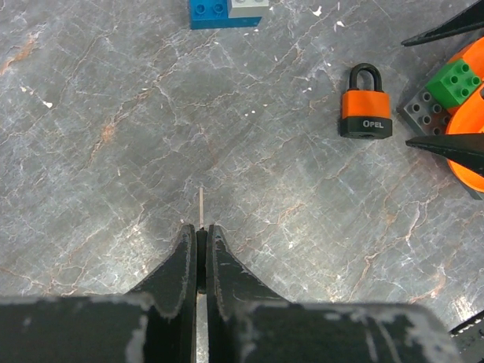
Q: Looking at the picture, what's the actual width of the small orange padlock at pixel (367, 114)?
A: 44 millimeters
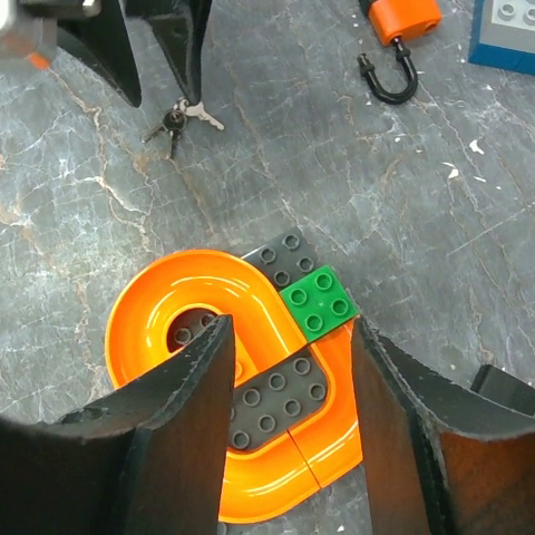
Q: Looking at the picture, what's the actual width of the green brick at pixel (315, 298)?
A: 30 millimeters
